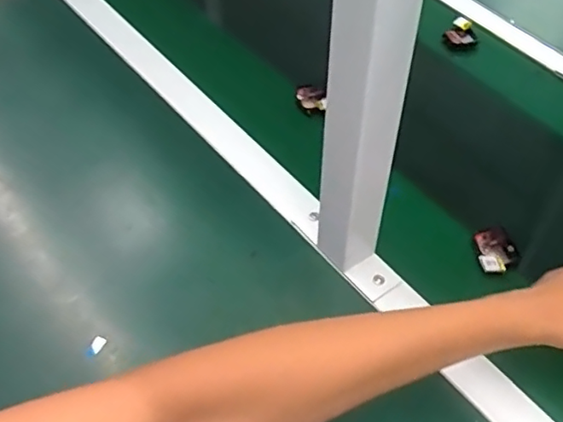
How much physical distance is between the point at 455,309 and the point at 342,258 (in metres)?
0.15

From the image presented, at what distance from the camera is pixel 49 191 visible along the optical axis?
2.200 ft

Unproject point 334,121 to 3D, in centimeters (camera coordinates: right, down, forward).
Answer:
(4.1, -6.5, 43.1)

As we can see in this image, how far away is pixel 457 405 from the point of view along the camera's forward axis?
43.9 cm

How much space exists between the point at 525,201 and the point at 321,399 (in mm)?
565

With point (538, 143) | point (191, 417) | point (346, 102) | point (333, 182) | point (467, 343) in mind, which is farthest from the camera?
point (538, 143)

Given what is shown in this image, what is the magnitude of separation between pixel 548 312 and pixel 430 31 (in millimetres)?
501

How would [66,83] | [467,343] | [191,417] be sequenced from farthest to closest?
[66,83] → [467,343] → [191,417]

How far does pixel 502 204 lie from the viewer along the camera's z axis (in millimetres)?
788

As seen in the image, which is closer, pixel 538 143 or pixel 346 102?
pixel 346 102

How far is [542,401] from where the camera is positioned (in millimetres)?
437

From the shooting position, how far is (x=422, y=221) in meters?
0.59

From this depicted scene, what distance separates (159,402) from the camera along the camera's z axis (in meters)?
0.30

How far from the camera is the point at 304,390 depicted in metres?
0.34

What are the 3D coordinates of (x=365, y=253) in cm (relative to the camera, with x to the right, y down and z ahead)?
(7.9, 4.0, 53.1)

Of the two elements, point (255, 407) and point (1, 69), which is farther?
point (1, 69)

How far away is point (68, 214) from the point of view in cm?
67.9

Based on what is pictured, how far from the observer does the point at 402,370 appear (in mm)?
362

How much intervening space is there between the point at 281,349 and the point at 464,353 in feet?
0.44

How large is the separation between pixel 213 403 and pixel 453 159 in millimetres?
569

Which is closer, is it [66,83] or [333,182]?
[333,182]

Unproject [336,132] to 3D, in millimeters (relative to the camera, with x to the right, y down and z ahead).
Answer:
(42, -57, 435)

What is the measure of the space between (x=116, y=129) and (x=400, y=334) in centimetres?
44.9
